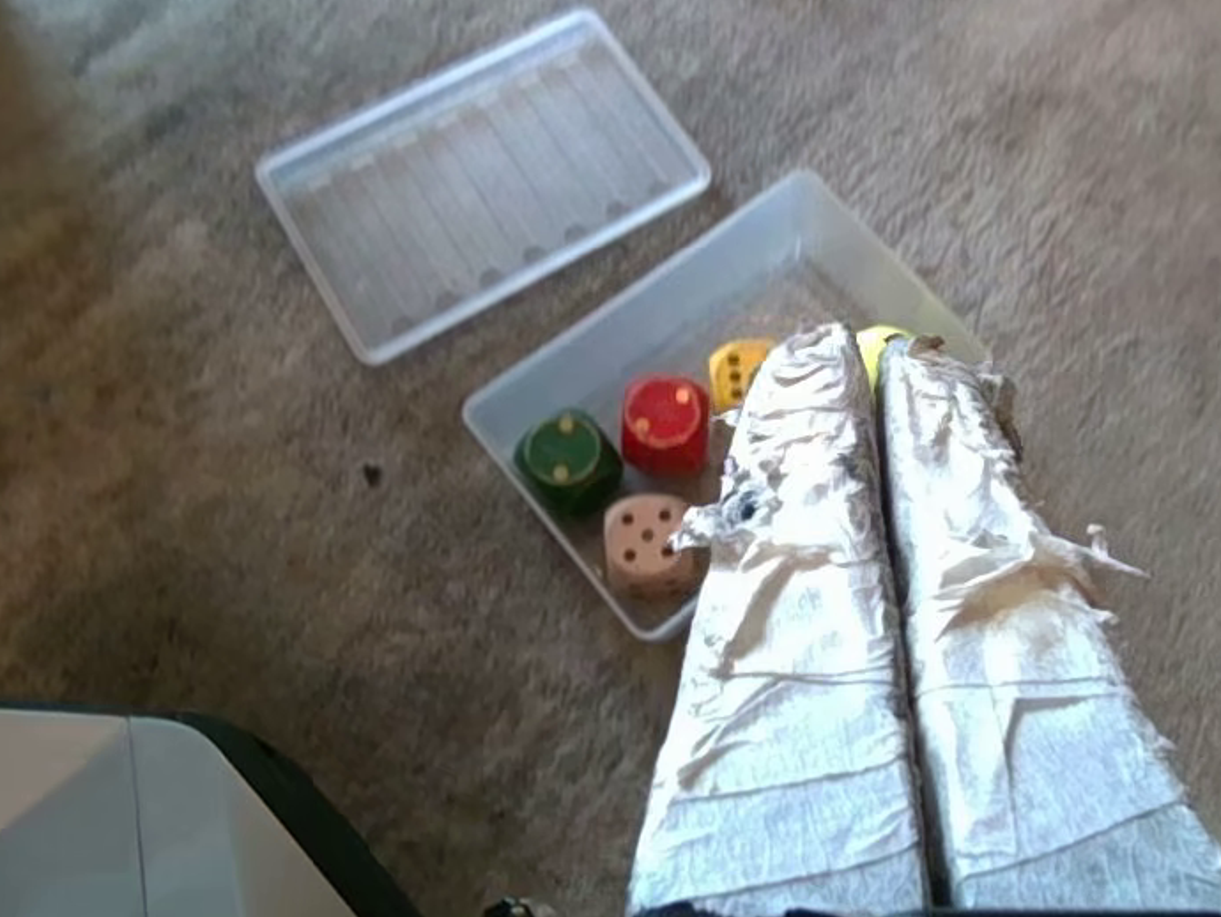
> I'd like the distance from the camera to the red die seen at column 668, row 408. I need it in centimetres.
69.3 centimetres
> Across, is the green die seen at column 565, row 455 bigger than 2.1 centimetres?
Yep
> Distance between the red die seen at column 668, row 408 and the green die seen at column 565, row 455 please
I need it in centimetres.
6.8 centimetres
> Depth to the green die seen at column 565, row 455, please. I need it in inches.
26.7 inches
